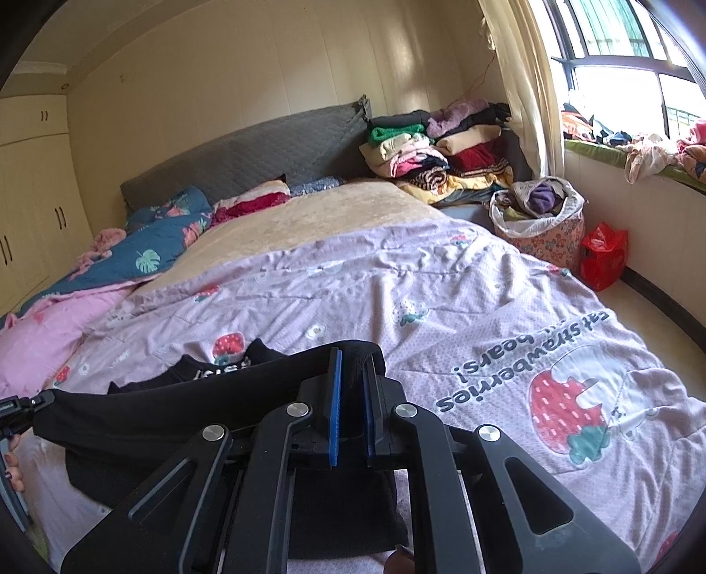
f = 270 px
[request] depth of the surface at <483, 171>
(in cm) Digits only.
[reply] 138.0
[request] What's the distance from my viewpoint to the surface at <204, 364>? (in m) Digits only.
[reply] 0.347
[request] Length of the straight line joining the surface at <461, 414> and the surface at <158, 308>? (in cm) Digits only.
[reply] 67.2
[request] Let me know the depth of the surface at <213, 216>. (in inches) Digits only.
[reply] 60.4
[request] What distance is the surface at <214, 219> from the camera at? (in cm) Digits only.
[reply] 152.7
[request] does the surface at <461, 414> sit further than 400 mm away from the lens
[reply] no
